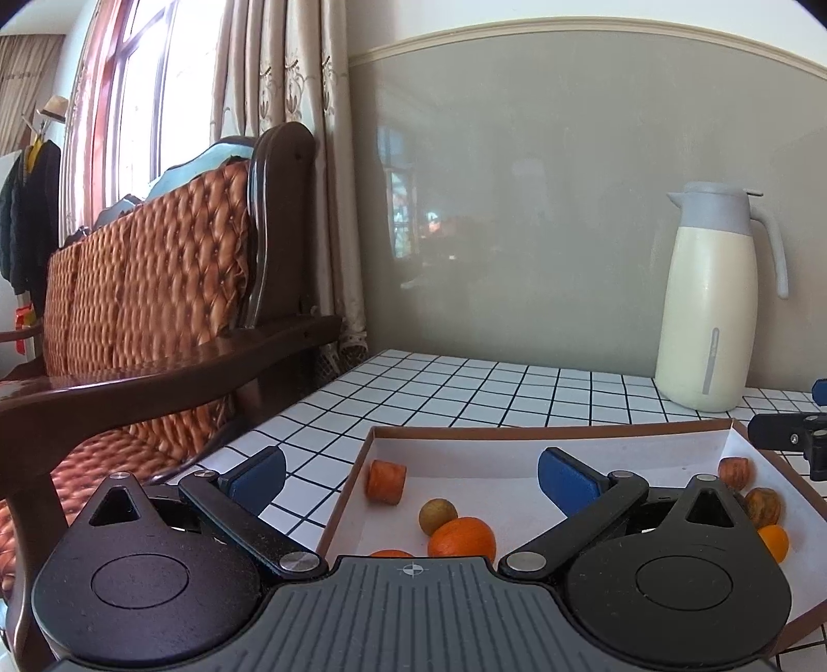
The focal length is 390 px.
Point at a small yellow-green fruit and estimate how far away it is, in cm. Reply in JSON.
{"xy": [437, 516], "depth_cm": 22.6}
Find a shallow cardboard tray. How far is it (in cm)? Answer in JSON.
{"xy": [517, 433], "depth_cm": 28.6}
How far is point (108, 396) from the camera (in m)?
0.28
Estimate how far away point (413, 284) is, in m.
0.65
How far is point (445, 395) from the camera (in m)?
0.47
